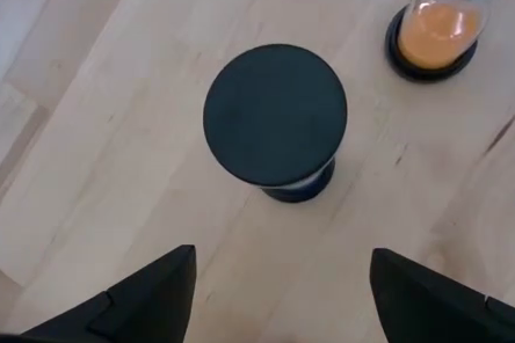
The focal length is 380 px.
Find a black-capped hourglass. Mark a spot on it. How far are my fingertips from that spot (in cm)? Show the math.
Where the fingertips would meet: at (281, 263), depth: about 11.0 cm
Black-capped hourglass: at (275, 118), depth: about 11.9 cm
Ahead = object depth - fingertip depth = 11.9 - 11.0 = 0.9 cm
Right of the fingertips: about -0.1 cm
Down from the fingertips: about -4.4 cm
Distance = sqrt(ahead^2 + right^2 + down^2) = sqrt(0.9^2 + (-0.1)^2 + (-4.4)^2) = 4.5 cm
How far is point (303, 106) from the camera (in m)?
0.119
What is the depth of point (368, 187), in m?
0.209
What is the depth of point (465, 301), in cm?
7.1
